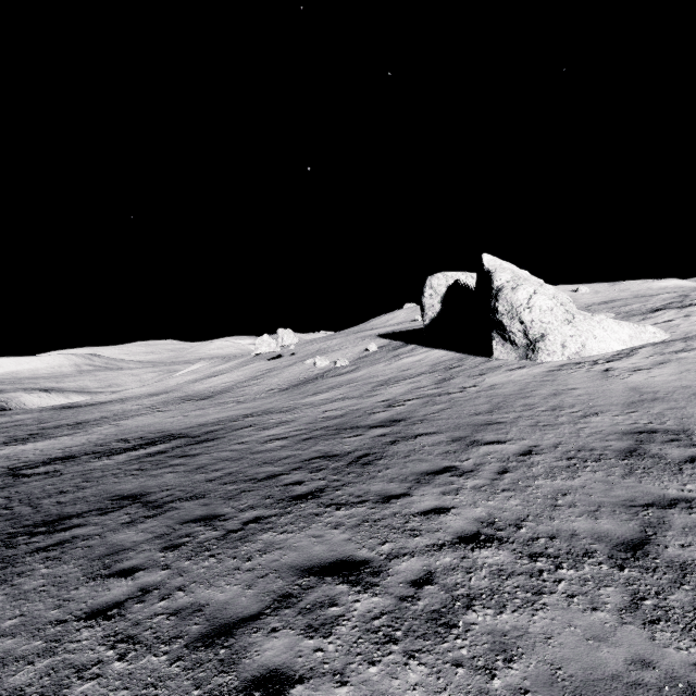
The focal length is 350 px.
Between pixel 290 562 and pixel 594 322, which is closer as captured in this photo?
pixel 290 562

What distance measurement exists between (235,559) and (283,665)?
2630mm

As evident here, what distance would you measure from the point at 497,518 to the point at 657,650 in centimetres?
282

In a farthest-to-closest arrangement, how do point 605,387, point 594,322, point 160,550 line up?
point 594,322 > point 605,387 > point 160,550

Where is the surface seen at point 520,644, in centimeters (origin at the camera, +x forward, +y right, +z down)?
(379, 187, 322)

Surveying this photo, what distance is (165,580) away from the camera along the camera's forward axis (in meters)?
5.83

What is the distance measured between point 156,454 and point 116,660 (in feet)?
47.3

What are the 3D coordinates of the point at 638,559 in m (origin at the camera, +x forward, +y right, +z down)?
(4.85, 4.05, 2.95)

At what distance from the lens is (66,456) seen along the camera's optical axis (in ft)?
69.7

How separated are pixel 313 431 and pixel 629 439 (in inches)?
431

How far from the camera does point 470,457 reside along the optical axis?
928 cm

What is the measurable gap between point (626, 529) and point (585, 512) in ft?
2.12

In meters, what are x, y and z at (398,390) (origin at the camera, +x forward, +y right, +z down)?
(20.84, 3.03, 2.57)

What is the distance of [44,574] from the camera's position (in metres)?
6.58

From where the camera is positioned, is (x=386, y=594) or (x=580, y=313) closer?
(x=386, y=594)

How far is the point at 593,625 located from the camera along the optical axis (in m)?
3.90

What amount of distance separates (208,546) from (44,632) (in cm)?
243

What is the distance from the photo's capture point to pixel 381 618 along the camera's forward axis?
4.38 m

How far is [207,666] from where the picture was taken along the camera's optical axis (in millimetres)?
3982

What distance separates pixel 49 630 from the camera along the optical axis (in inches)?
195

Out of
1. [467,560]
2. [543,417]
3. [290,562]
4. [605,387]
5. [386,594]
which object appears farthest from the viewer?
[605,387]

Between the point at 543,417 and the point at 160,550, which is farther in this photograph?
the point at 543,417

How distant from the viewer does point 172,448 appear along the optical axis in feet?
58.0
